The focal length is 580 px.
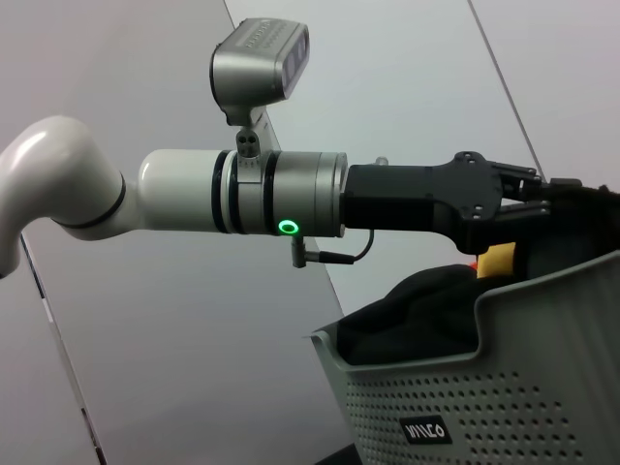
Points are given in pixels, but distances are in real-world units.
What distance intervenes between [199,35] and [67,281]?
45.0cm

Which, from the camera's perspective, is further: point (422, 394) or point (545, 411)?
point (422, 394)

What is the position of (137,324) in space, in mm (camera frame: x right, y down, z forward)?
(-235, 117, 770)

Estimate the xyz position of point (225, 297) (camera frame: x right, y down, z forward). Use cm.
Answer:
(-13.1, 9.1, 84.3)

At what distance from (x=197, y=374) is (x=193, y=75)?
0.46 metres

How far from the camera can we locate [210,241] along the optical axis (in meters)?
0.85

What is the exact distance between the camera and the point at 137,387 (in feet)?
2.47

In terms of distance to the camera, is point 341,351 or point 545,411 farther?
point 341,351

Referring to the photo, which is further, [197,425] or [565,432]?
[197,425]

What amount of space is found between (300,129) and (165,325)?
14.62 inches

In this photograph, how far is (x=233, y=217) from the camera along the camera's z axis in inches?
15.98

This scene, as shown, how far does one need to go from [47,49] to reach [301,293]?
496 mm

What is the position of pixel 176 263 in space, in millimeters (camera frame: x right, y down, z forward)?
(-195, 40, 818)

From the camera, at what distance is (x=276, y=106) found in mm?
963

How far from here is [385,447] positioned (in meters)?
0.51

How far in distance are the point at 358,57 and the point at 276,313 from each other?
1.278 ft

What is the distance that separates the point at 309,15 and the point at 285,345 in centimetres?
48.8

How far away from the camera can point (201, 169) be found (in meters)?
0.41

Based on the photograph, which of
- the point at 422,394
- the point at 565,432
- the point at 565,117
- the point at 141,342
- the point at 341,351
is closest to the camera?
the point at 565,432

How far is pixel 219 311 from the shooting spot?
83.3cm

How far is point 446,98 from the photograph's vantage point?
29.37 inches

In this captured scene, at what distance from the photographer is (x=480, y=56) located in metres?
0.70

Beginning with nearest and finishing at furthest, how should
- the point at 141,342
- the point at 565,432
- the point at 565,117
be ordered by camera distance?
the point at 565,432 → the point at 565,117 → the point at 141,342
